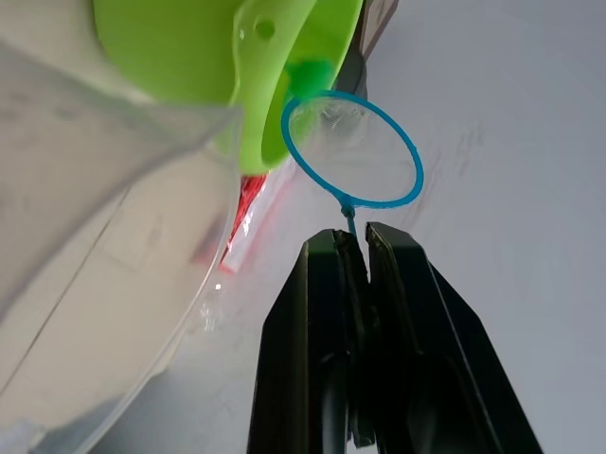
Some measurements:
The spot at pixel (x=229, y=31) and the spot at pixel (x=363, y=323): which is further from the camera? The spot at pixel (x=229, y=31).
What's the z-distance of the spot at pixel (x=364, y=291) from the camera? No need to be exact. 0.07 metres.
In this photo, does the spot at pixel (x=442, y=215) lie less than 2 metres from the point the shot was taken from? Yes.
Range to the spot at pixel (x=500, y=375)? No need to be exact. 0.06 metres.
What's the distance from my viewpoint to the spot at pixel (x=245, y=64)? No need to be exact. 0.13 metres.
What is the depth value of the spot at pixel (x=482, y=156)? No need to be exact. 0.63 metres.
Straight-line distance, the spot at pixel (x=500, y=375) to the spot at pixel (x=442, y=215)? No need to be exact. 0.60 metres.
